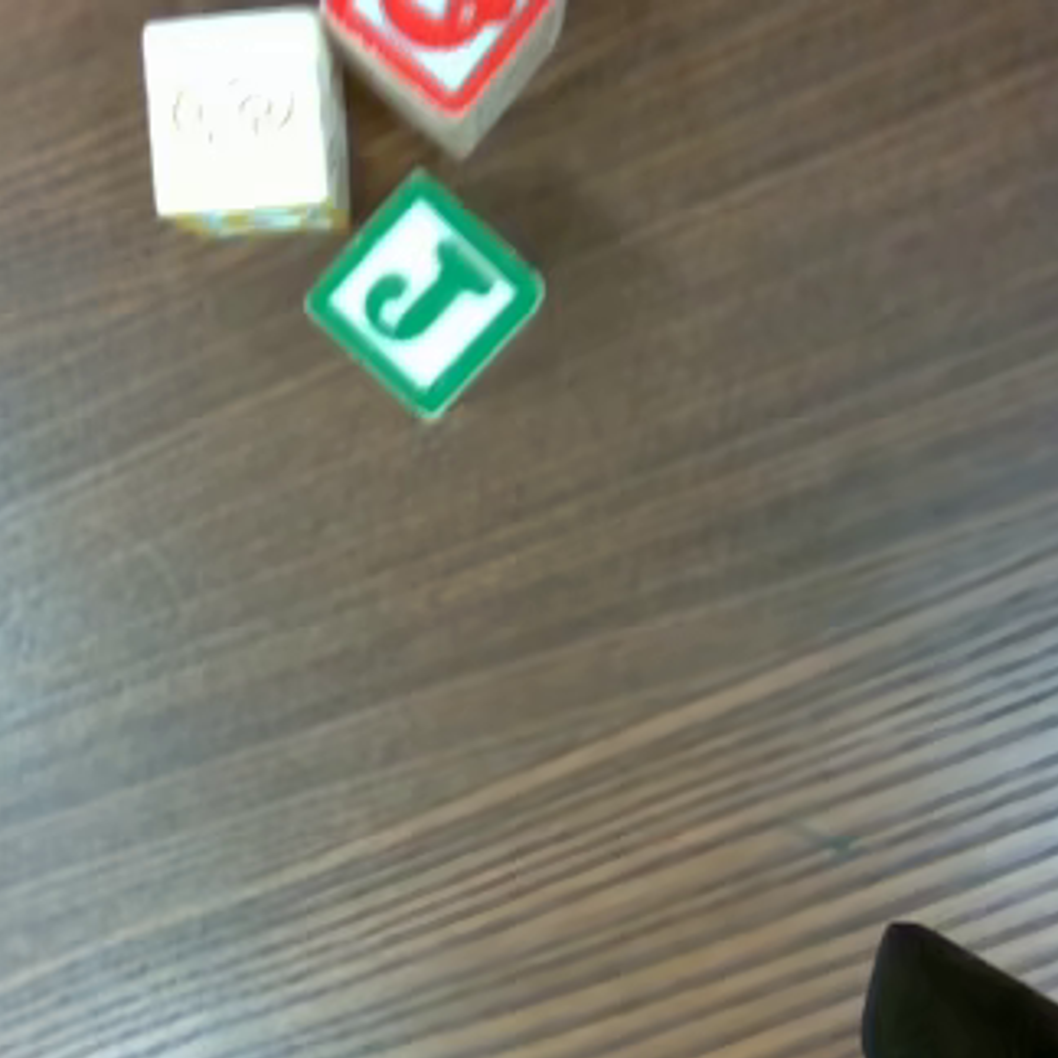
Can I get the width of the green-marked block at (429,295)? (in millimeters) about 30 mm
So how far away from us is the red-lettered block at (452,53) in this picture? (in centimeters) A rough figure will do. about 17 cm
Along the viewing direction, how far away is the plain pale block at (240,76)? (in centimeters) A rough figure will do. about 17 cm
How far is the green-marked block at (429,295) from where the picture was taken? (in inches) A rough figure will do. about 7 in
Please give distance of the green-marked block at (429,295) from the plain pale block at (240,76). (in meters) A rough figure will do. about 0.05 m
